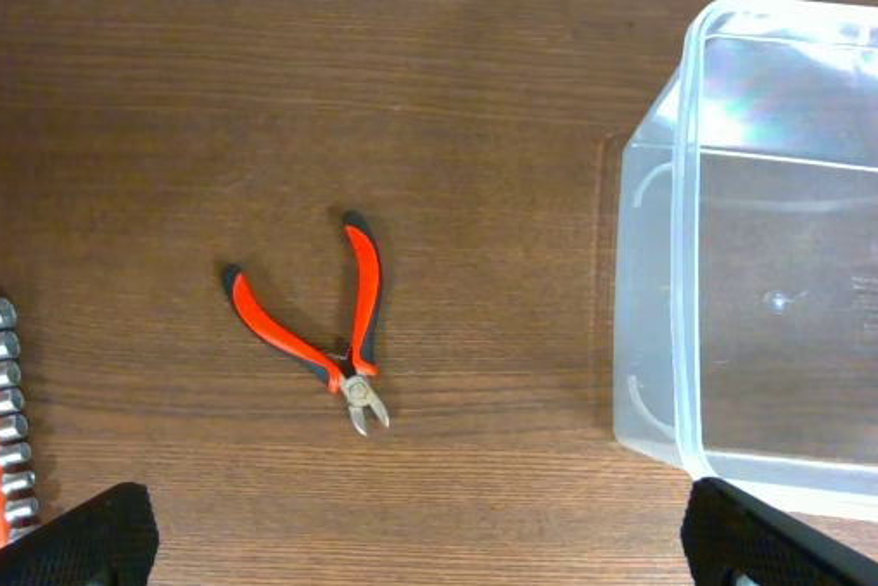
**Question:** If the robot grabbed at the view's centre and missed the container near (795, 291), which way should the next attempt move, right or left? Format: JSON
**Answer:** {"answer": "right"}

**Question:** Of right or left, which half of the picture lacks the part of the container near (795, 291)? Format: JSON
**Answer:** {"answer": "left"}

